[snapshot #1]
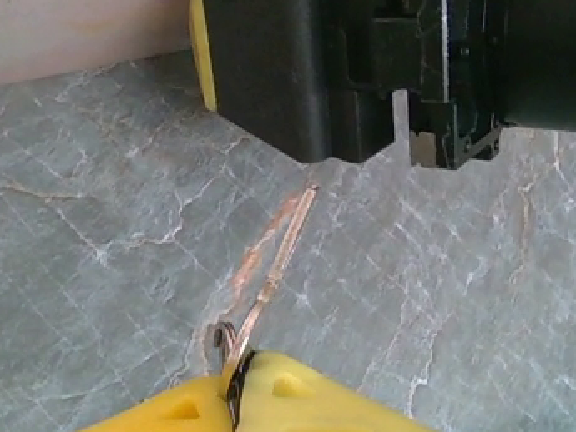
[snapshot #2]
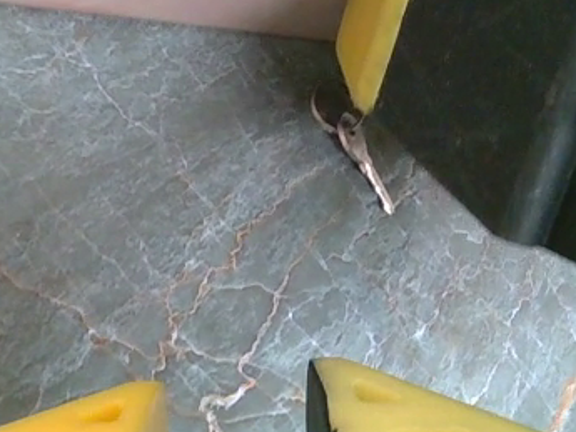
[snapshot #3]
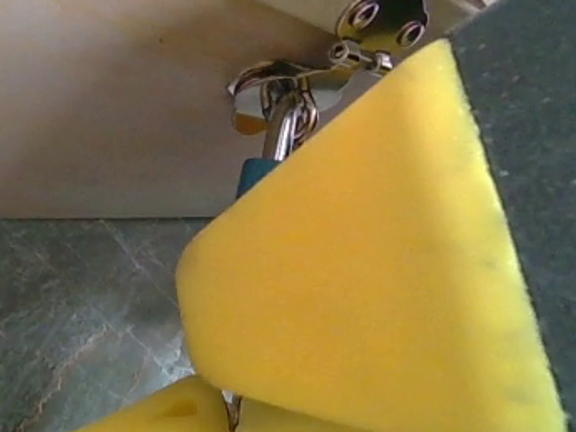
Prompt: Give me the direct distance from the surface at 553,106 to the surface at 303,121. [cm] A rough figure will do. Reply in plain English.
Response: Straight-line distance, the surface at 553,106 to the surface at 303,121: 5 centimeters.

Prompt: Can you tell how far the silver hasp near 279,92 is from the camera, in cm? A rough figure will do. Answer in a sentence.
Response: Measured from the camera, the silver hasp near 279,92 is 10 centimeters away.

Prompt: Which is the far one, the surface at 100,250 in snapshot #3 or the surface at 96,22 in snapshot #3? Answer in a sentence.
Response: Of the two, the surface at 100,250 in snapshot #3 and the surface at 96,22 in snapshot #3, the farther is the surface at 100,250 in snapshot #3.

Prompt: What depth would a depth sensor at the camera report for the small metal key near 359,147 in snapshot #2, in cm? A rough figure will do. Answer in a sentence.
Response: The range from the camera to the small metal key near 359,147 in snapshot #2 is 18 centimeters.

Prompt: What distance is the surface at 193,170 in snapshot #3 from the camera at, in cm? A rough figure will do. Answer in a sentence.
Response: The surface at 193,170 in snapshot #3 sits 13 centimeters from the camera.

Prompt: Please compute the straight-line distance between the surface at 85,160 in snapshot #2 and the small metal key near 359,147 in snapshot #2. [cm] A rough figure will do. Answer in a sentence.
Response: The segment joining the surface at 85,160 in snapshot #2 and the small metal key near 359,147 in snapshot #2 has a length of 8 centimeters.

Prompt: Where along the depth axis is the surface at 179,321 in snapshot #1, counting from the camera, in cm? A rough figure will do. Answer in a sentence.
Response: The surface at 179,321 in snapshot #1 sits 21 centimeters from the camera.

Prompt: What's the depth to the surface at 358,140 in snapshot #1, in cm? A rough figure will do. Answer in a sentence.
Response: The distance between the lens and the surface at 358,140 in snapshot #1 is 17 centimeters.

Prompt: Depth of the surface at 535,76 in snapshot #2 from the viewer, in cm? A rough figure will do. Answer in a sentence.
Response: Relative to the camera, the surface at 535,76 in snapshot #2 sits at a depth of 10 centimeters.

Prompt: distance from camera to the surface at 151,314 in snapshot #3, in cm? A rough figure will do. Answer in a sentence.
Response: The camera sees the surface at 151,314 in snapshot #3 at a depth of 14 centimeters.

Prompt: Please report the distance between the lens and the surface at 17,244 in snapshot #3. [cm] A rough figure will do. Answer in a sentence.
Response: From where the picture was taken, the surface at 17,244 in snapshot #3 is about 12 centimeters away.

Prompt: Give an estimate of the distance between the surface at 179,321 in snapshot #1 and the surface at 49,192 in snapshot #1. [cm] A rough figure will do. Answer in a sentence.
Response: From the surface at 179,321 in snapshot #1 to the surface at 49,192 in snapshot #1 it is 6 centimeters.

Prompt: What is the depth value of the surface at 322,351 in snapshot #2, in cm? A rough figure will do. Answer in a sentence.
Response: Seen from the camera, the surface at 322,351 in snapshot #2 lies at a depth of 16 centimeters.

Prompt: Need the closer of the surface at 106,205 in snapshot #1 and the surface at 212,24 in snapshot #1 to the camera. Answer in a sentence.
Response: Out of the surface at 106,205 in snapshot #1 and the surface at 212,24 in snapshot #1, closest to the camera is the surface at 212,24 in snapshot #1.

